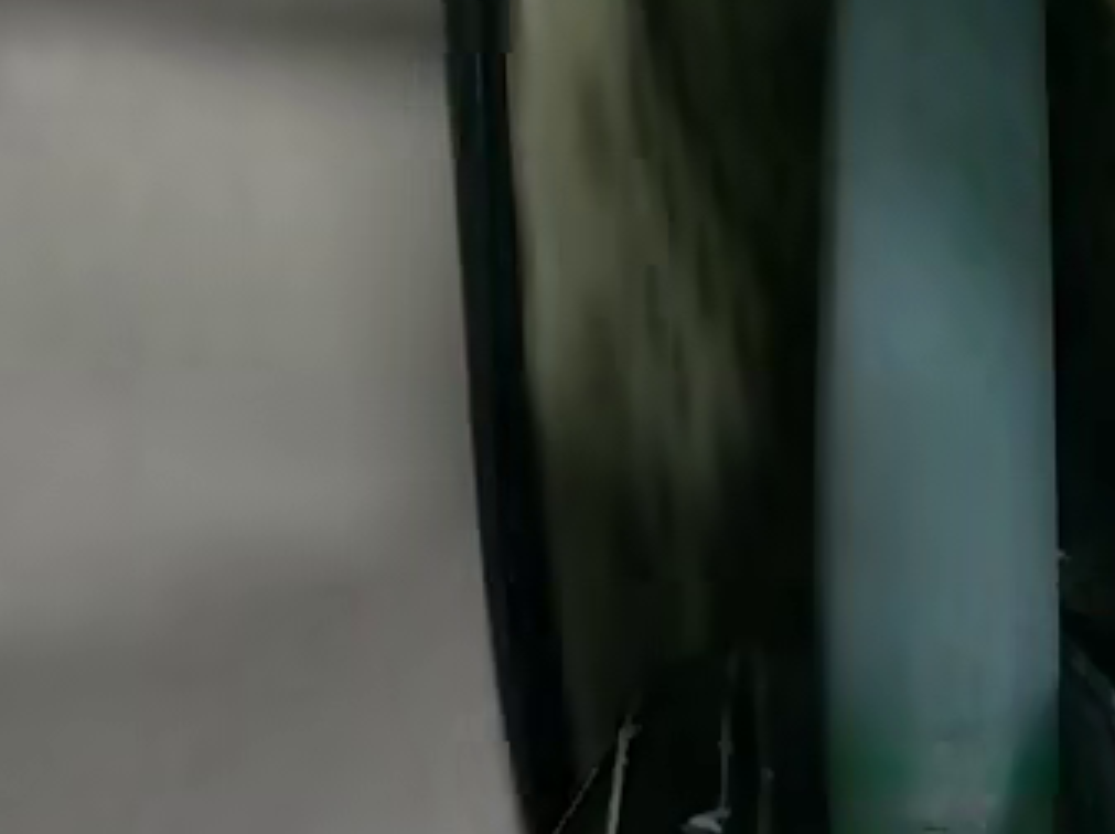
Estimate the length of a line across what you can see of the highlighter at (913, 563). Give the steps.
Actual size: about 1.5 cm
Edge pixels: (818, 568), (1056, 557)
Size in the image = sqrt((1056 - 818)^2 + (568 - 557)^2) = 238 px
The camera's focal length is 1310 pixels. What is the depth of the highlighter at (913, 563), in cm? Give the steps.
Depth = focal length * actual size / size in the image = 1310 * 1.5 / 238 = 8.3 cm
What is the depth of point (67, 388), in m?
0.102
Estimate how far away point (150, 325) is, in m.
0.105
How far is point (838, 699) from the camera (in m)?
0.080
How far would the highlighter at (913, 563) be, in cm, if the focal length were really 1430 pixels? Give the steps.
Depth = focal length * actual size / size in the image = 1430 * 1.5 / 238 = 9.0 cm
